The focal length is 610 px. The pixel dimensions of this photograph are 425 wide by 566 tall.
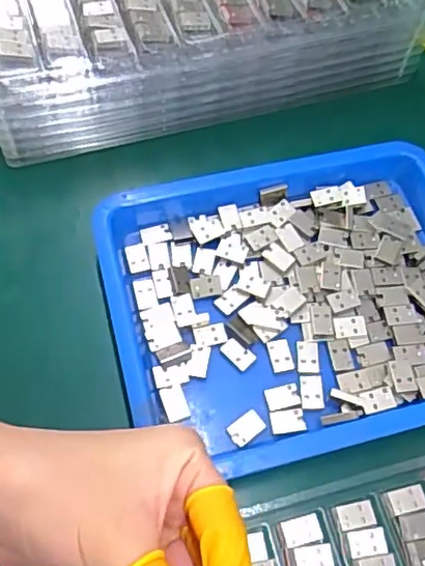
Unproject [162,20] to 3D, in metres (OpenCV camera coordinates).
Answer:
(-0.032, -0.168, 0.385)

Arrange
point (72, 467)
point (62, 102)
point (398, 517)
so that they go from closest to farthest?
point (72, 467) < point (398, 517) < point (62, 102)

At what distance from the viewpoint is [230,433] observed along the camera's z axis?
316 mm

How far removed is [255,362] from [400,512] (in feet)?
0.341

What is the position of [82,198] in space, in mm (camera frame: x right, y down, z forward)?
(-83, -54, 387)

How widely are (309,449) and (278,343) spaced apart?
64 millimetres

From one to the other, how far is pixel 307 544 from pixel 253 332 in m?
0.112

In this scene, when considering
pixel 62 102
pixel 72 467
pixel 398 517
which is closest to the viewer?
pixel 72 467

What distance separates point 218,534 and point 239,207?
0.703 ft

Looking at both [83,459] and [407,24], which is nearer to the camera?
[83,459]

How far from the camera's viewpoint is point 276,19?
38.9 centimetres

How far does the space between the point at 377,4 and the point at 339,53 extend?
4.1cm

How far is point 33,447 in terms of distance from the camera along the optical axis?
22.6 centimetres

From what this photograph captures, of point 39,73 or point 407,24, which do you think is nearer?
point 39,73

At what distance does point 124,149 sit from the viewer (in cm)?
41.1

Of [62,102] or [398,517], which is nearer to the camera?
[398,517]

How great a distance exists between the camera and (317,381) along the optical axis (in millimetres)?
330

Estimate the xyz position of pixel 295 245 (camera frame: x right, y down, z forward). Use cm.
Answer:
(5.1, -2.3, 36.8)

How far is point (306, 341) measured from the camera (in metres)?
0.340

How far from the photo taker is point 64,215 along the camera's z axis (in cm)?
37.8

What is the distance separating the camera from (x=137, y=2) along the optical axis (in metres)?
0.394

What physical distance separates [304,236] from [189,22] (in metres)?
0.157

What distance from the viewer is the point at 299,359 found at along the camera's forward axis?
0.336m
